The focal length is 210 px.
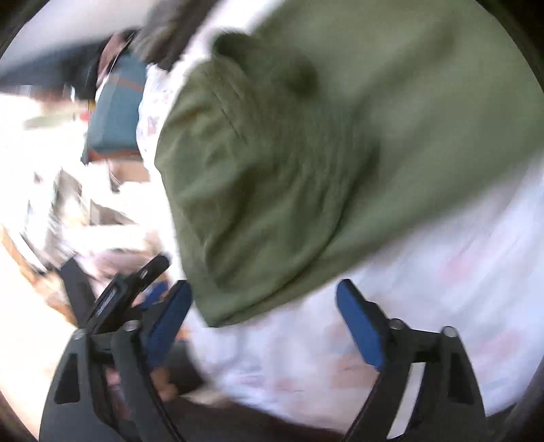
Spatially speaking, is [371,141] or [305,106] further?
[305,106]

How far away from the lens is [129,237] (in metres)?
2.026

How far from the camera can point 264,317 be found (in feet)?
0.634

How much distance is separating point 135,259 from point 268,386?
1553 millimetres

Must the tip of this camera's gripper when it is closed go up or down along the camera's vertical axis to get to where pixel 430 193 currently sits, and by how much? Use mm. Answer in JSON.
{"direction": "up", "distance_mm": 55}

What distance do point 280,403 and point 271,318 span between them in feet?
0.428

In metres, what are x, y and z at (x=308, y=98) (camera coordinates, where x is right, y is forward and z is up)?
(0.035, 0.142, 0.102)

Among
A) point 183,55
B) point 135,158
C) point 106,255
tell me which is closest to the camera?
point 183,55

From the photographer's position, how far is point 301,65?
5.41 inches

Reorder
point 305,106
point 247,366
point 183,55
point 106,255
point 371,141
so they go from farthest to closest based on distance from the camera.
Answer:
1. point 106,255
2. point 183,55
3. point 247,366
4. point 305,106
5. point 371,141

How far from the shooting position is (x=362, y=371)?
0.402ft

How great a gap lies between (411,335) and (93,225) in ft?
9.466

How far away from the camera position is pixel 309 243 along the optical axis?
143 millimetres

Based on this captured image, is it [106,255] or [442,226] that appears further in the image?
[106,255]

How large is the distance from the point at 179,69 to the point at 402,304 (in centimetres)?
57.3

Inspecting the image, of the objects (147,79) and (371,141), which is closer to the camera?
(371,141)

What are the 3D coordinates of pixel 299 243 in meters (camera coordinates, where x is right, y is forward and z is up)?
(0.025, 0.146, -0.013)

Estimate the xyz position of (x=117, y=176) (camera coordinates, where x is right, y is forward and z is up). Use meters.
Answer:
(-0.668, 0.764, 0.226)

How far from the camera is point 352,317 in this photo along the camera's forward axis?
0.087m

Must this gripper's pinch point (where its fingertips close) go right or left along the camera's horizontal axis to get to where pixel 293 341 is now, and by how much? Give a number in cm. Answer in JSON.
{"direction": "right", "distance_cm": 2.6}

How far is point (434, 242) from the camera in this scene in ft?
0.302

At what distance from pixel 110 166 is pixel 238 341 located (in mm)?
888

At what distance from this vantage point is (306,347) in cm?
16.3

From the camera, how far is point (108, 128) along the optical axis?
440 millimetres

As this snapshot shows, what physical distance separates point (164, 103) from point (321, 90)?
1.511 ft

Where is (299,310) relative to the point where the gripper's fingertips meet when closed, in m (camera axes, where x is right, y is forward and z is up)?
(0.029, 0.038, -0.036)

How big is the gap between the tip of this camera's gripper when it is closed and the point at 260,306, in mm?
61
